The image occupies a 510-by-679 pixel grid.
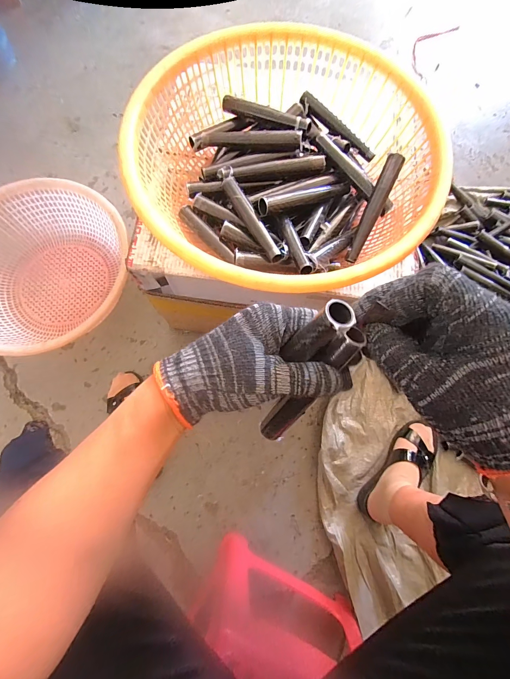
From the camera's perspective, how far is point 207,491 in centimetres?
66.3

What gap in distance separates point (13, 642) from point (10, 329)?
2.344 ft

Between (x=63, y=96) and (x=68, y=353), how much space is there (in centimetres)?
81.0

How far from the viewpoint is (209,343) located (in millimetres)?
210

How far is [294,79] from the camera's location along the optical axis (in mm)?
475

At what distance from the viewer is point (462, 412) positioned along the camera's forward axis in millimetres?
168

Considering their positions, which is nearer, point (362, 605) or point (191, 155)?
point (191, 155)

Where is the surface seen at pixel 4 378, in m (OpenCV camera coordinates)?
(-0.581, 0.090, 0.700)

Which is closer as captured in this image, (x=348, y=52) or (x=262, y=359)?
(x=262, y=359)

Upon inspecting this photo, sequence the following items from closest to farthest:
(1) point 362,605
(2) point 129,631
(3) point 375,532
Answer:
1. (2) point 129,631
2. (1) point 362,605
3. (3) point 375,532

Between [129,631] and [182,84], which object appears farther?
[182,84]

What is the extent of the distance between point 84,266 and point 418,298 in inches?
32.21

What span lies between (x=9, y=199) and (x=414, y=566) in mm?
1197

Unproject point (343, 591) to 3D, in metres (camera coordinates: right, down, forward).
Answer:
(0.171, 0.490, 0.586)

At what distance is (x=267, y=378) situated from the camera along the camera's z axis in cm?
19.9

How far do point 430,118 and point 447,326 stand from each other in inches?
14.87

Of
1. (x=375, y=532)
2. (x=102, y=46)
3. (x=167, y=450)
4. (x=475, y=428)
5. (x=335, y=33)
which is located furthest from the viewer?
(x=102, y=46)

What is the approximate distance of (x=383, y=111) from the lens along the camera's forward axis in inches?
17.70

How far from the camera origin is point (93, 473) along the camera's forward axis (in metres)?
0.186

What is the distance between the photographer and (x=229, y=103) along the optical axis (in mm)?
468

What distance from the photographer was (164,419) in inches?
7.96

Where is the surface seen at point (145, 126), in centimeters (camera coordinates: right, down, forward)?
(-14.3, -28.1, 39.8)

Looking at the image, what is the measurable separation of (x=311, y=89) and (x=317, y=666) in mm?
827
